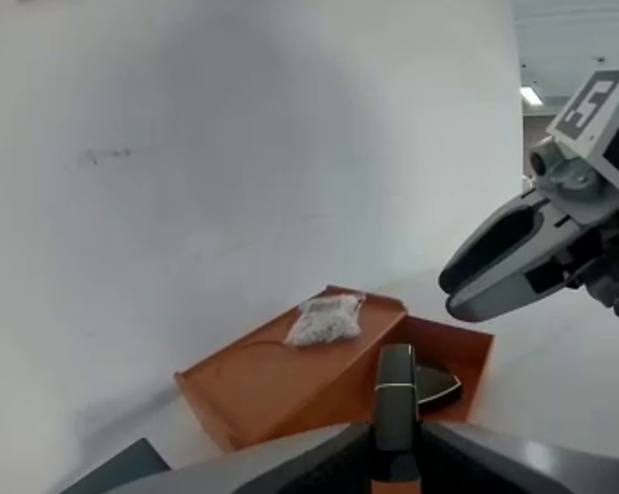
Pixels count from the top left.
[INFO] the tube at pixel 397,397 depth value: 10.2 cm
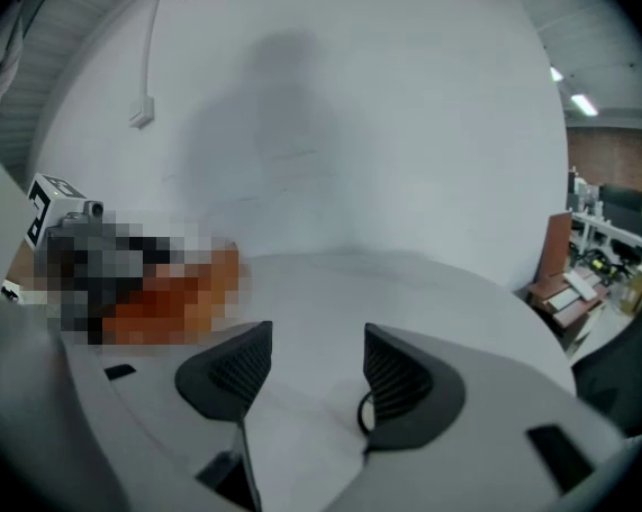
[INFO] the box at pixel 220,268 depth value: 31.2 cm
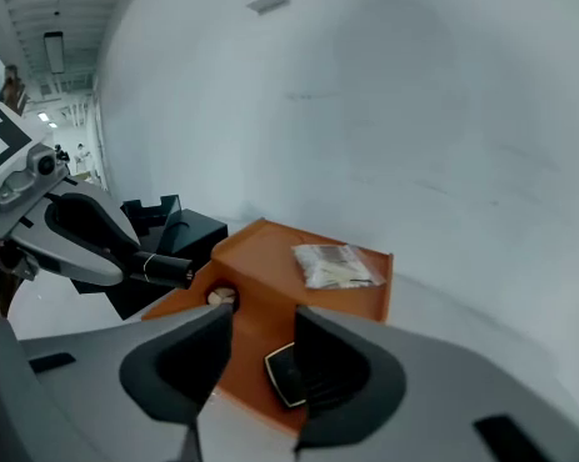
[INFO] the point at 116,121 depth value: 116.4 cm
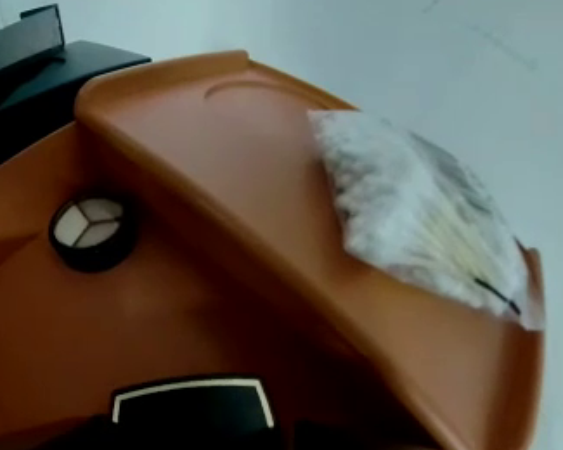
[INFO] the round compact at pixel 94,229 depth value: 11.9 cm
